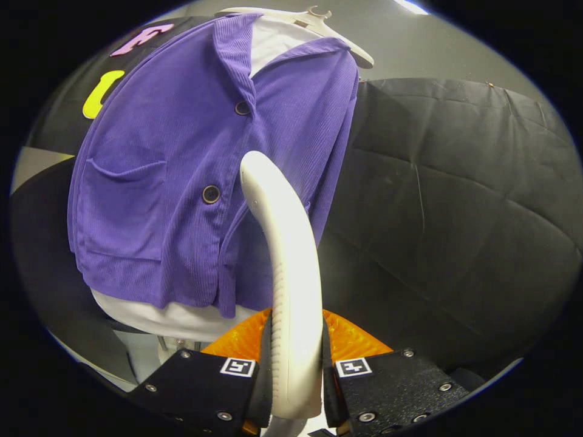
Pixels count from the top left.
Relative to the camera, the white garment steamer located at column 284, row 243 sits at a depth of 125 millimetres.
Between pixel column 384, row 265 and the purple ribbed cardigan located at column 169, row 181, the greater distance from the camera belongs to pixel column 384, row 265.
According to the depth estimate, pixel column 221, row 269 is 239 millimetres from the camera.
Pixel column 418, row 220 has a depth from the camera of 496 millimetres.
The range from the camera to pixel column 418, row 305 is 420 millimetres.
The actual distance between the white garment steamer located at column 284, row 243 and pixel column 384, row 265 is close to 527 millimetres.
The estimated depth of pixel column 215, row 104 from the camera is 185 millimetres.
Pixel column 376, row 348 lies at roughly 73 millimetres from the camera.
